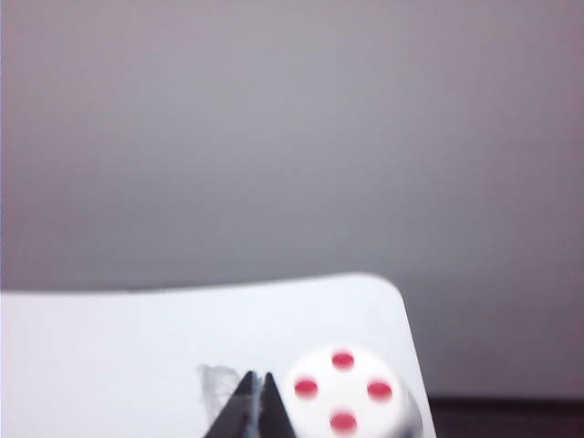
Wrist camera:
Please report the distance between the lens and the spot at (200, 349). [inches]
roughly 16.5 inches
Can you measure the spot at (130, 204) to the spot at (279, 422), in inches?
roughly 32.1 inches
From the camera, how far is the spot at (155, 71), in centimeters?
roughly 68.5 centimeters
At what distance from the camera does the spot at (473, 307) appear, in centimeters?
roughly 89.3 centimeters
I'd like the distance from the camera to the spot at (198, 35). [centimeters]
roughly 65.1 centimeters
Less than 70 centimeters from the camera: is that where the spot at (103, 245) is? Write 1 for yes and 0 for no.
0
